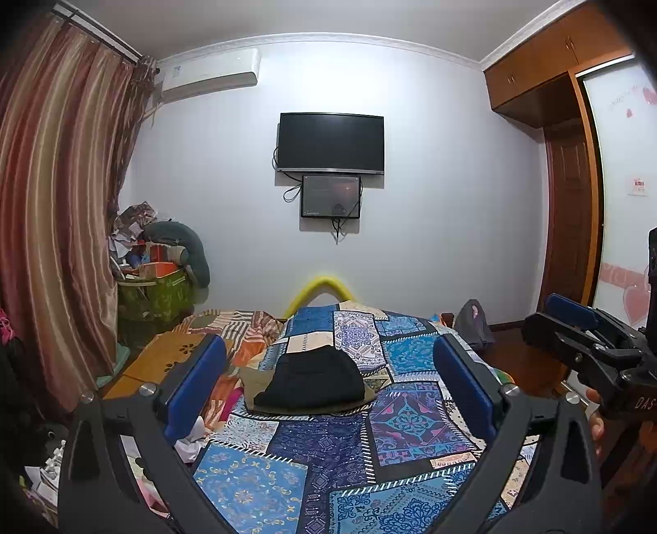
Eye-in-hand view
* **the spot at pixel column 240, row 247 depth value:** 1.75 m
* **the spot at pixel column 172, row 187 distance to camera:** 1.63 m
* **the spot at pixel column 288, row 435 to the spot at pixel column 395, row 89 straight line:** 2.15 m
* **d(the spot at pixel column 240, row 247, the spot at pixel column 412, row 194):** 1.31 m
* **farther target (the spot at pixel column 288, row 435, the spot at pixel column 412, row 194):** the spot at pixel column 412, row 194
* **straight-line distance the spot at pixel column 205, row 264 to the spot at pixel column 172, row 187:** 0.69 m
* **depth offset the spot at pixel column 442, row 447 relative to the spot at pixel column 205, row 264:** -1.34 m
